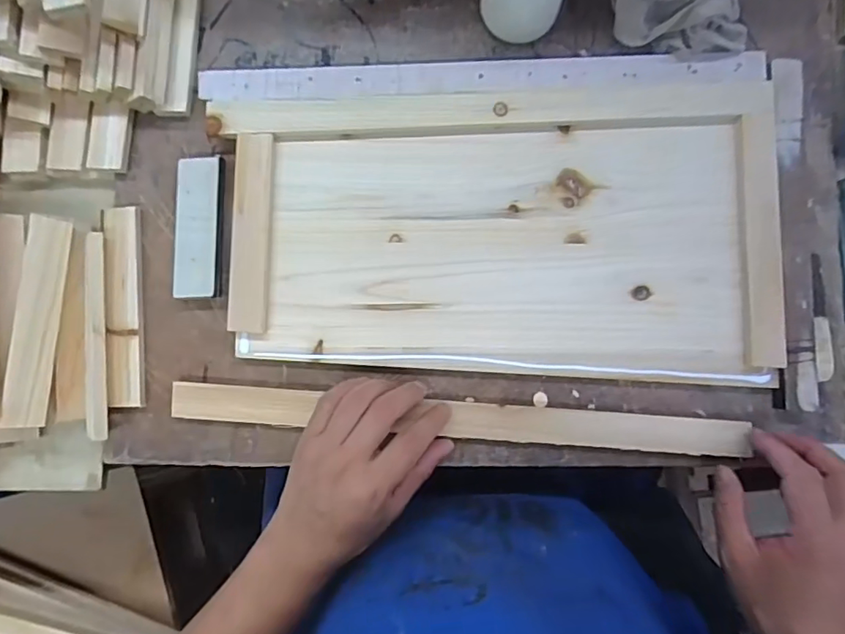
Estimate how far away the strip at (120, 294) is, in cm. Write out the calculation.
Endpoints: (121, 207), (126, 407)
True size ~ 15.7 cm
Apparent size = sqrt((126 - 121)**2 + (407 - 207)**2) = 200 px
Focal length ~ 530 px
Distance = focal length * true size / apparent size = 530 * 15.7 / 200 = 41.6 cm
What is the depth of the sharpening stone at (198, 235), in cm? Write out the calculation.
Endpoints: (200, 157), (194, 299)
True size ~ 11.3 cm
Apparent size = sqrt((200 - 194)**2 + (299 - 157)**2) = 142 px
Distance = focal length * true size / apparent size = 530 * 11.3 / 142 = 42.2 cm
